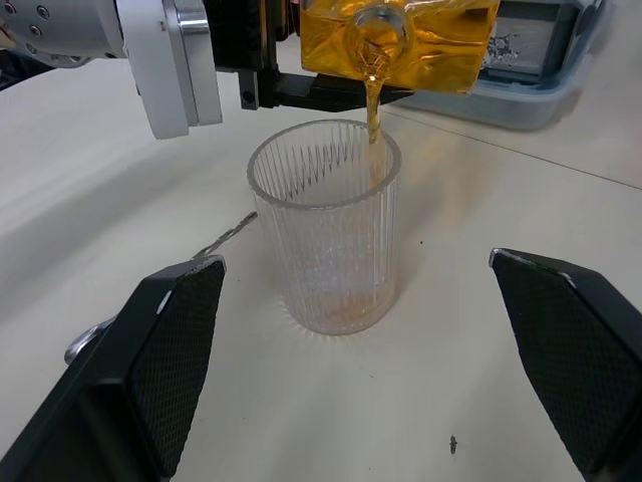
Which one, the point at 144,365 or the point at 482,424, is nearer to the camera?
the point at 144,365

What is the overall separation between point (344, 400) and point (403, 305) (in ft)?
0.21

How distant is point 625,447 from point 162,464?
7.5 centimetres

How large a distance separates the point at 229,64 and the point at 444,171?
0.606 ft

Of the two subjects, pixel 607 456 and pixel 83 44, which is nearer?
pixel 607 456

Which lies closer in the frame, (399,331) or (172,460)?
(172,460)

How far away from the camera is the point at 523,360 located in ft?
0.30

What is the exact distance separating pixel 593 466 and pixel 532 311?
30mm

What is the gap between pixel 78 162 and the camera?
360 millimetres

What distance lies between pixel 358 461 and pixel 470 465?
0.154 ft

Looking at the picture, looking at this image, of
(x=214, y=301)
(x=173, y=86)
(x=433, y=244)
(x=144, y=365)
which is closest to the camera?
(x=144, y=365)

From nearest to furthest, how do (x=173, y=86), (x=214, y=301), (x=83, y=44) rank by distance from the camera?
(x=214, y=301) < (x=173, y=86) < (x=83, y=44)

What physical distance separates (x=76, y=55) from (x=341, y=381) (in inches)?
8.13

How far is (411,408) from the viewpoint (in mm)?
183

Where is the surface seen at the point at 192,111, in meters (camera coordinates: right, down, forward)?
(-0.053, -0.051, 0.162)

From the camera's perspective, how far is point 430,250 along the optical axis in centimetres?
25.0

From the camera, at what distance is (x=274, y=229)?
175mm

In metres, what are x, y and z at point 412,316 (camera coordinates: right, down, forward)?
(0.050, 0.045, 0.219)

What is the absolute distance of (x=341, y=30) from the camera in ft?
0.55

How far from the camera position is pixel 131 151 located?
365 mm

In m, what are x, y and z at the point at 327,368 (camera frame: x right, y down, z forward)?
(0.003, 0.067, 0.202)

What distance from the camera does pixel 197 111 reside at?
164 millimetres

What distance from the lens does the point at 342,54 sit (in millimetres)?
175
